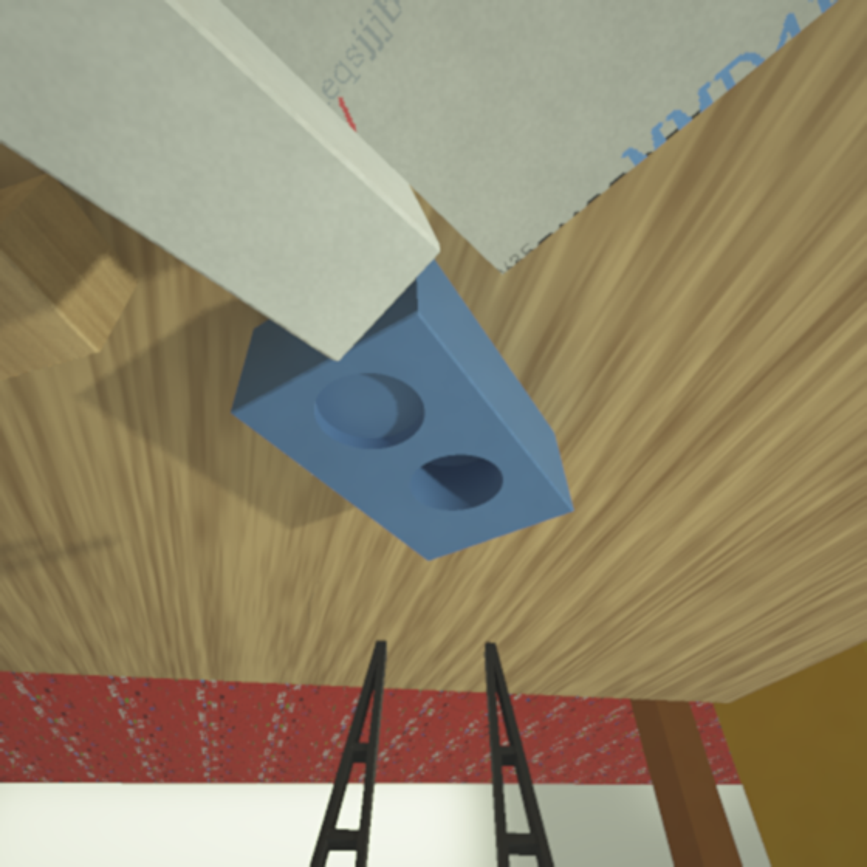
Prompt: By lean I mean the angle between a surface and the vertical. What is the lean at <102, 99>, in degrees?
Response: 79

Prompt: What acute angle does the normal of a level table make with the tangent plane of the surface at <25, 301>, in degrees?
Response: 90

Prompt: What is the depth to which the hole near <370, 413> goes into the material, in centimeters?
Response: 0.4

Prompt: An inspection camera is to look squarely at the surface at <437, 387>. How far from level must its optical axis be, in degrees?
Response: 90

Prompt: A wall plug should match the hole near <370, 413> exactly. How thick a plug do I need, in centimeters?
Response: 2.7

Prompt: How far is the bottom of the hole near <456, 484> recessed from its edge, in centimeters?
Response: 1.7

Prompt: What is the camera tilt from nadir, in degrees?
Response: 48

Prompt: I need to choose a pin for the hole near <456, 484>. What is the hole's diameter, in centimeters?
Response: 2.7

